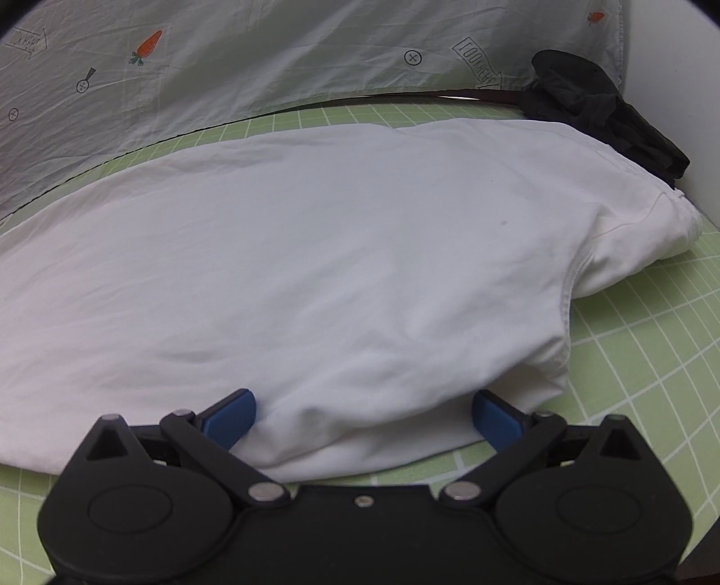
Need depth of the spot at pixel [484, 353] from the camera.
Close to 131mm.
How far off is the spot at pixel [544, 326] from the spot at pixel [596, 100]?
The distance is about 396mm.
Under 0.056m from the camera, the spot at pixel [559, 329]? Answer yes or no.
No.
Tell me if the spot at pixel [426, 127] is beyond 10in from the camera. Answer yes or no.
Yes.
